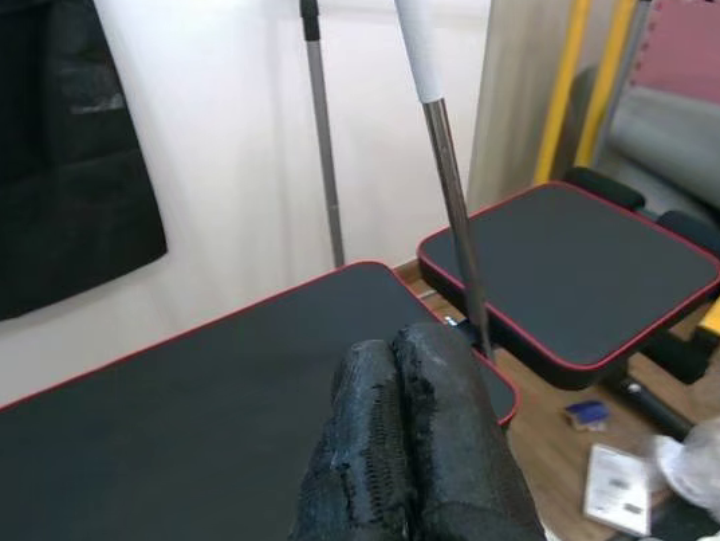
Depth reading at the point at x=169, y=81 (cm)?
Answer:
About 80.5 cm
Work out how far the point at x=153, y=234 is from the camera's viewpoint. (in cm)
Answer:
About 87.7 cm
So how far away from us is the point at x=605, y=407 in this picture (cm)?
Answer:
About 103.6 cm
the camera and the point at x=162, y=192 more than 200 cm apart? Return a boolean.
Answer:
False
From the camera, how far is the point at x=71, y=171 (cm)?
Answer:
About 75.7 cm
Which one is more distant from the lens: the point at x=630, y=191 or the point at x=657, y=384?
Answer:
The point at x=657, y=384
